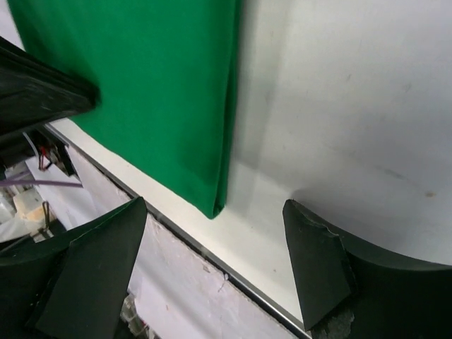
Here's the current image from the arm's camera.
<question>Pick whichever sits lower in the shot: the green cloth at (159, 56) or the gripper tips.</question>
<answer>The gripper tips are lower in the shot.</answer>
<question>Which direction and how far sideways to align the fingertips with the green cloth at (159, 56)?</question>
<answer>About 2.8 cm left, I think.</answer>
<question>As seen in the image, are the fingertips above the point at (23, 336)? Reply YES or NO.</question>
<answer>YES.</answer>
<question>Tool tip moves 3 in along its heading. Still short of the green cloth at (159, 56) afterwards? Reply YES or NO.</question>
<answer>NO</answer>
